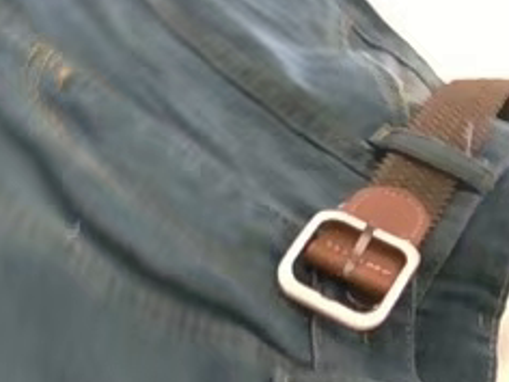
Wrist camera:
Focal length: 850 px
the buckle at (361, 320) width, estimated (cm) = 4
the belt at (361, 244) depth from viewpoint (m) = 0.30
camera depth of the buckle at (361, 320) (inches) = 11
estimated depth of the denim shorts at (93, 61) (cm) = 32
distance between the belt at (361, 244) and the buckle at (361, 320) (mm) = 31
